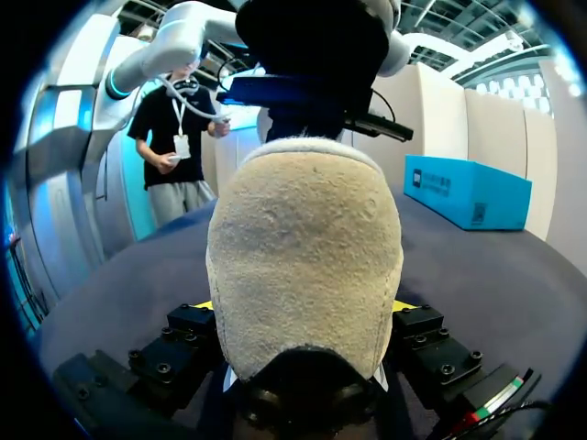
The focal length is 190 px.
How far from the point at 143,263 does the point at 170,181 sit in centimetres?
73.3

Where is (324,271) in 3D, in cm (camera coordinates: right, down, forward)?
(0.5, 1.3, 5.4)

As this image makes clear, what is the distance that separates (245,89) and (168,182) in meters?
0.897

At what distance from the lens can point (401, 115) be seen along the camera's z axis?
54.33 inches

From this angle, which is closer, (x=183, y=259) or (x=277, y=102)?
(x=277, y=102)

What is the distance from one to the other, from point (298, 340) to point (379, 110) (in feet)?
6.401

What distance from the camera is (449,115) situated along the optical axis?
4.070ft

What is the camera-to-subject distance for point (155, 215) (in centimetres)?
74.2

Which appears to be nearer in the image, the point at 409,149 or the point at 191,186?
the point at 191,186

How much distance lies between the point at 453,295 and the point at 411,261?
0.076 m

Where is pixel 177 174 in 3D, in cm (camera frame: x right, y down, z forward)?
(-62.3, -24.7, 76.0)

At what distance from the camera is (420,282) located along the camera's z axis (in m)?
0.173

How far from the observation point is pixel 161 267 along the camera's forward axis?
198mm

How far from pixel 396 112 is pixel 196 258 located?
1857 mm

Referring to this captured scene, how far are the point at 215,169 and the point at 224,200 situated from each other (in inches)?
95.41

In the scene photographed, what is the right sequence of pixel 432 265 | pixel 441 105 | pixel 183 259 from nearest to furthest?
1. pixel 432 265
2. pixel 183 259
3. pixel 441 105

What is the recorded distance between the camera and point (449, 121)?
1.258 metres

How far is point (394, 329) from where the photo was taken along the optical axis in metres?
0.074

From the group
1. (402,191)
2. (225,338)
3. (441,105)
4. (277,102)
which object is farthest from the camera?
(441,105)

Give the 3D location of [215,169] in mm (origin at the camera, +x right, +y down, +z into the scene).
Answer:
(-1111, -696, 2122)

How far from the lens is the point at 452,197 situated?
1.102 feet

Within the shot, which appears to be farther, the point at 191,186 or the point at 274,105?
the point at 191,186

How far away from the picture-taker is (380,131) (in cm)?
11.4
